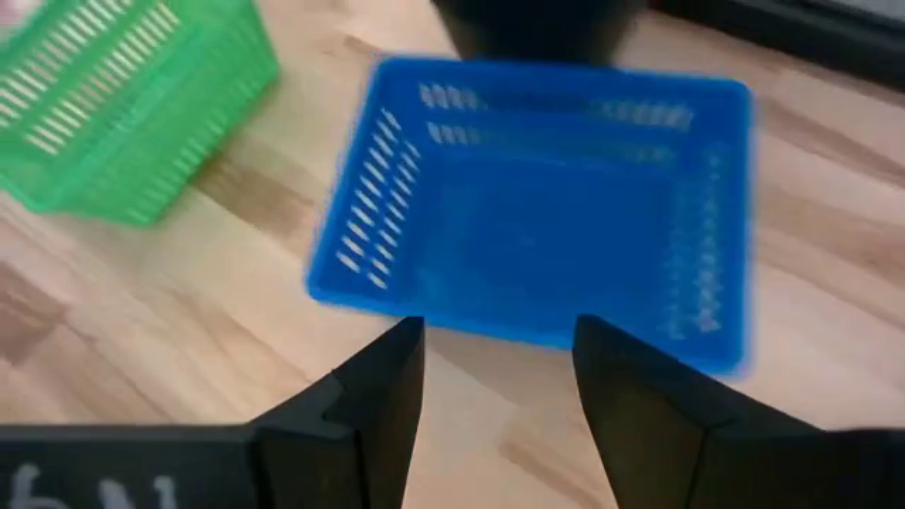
1. Turning the photo upside down by spinning it 180 degrees, on which side would the back green basket located at x=139, y=75 appear, right or left?
Right
2. If the left half of the photo were blacked out, could you still see the back green basket located at x=139, y=75?
No
